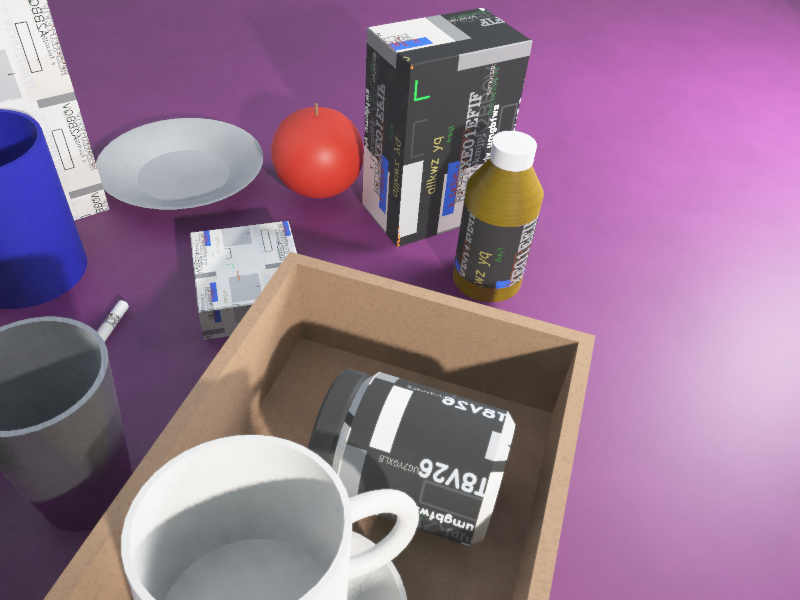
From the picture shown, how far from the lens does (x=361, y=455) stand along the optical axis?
1.143ft

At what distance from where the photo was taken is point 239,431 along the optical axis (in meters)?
0.420

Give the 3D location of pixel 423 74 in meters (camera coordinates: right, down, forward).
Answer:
(0.016, -0.154, 0.465)

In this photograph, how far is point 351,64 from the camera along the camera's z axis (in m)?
0.798

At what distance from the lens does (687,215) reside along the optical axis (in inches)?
24.64

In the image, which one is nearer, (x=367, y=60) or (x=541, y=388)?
(x=541, y=388)

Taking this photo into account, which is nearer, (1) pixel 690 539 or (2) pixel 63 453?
(2) pixel 63 453

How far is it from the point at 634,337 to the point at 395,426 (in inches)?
9.61

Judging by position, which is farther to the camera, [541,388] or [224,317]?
[224,317]

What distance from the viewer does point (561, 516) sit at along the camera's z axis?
1.058 feet

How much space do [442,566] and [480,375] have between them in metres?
0.127

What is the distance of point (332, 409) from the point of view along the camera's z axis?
359 mm

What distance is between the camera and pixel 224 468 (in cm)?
31.1

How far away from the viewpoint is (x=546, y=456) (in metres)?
0.404

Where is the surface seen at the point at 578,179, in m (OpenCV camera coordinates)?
(0.173, -0.116, 0.657)

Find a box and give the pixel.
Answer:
(435,115)

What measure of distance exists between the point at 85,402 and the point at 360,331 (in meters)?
0.193

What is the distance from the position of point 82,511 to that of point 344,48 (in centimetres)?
63.2
